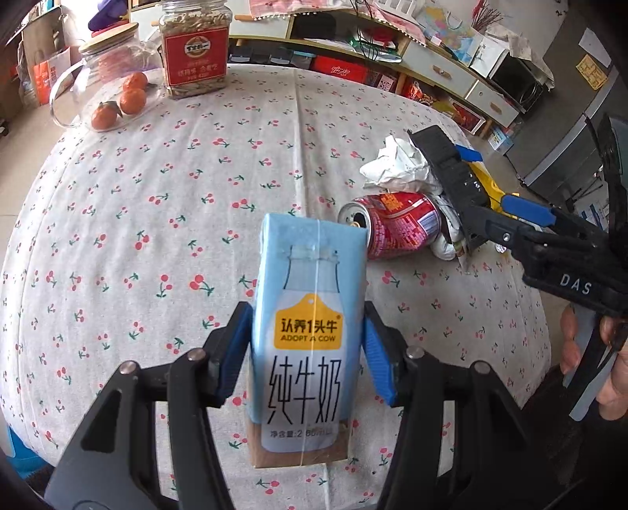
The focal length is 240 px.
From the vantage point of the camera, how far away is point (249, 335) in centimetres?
9.6

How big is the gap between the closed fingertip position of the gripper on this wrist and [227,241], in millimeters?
87

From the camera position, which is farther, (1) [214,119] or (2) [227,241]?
(1) [214,119]

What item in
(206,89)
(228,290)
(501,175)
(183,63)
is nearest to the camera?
(228,290)

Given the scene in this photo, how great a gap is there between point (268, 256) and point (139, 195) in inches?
6.68

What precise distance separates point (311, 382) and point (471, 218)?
15.3 cm

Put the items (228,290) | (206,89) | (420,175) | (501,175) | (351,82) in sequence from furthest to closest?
(501,175) → (351,82) → (206,89) → (420,175) → (228,290)

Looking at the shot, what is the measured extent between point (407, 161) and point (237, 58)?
1.017 meters

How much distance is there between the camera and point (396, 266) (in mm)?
209

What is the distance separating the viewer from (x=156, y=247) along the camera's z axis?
165mm

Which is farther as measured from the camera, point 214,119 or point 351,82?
point 351,82

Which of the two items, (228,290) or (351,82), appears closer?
(228,290)

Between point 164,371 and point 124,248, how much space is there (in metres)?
0.139

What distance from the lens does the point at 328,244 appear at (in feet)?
0.331

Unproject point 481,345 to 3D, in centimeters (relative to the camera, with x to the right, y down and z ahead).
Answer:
(18.9, 10.6, 18.9)

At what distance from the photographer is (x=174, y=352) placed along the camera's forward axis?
0.136 m

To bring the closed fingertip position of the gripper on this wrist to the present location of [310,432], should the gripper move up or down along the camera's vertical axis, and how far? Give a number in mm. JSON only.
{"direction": "down", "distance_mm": 43}

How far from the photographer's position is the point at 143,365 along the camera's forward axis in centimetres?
12.5

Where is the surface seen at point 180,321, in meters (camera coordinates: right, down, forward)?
(-0.085, 0.052, 0.146)

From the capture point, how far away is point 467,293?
21.5 centimetres

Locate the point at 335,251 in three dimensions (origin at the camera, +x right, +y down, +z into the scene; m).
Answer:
(0.013, 0.002, 0.101)

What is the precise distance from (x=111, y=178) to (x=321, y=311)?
24.1 centimetres

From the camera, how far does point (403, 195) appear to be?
0.679 ft

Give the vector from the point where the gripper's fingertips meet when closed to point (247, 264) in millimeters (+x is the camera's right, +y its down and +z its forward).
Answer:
(-42, -22, 46)

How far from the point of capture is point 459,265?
229 millimetres

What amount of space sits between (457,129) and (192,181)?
0.530 meters

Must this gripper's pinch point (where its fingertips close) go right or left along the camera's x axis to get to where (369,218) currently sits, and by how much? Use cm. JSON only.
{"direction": "right", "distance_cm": 4.7}
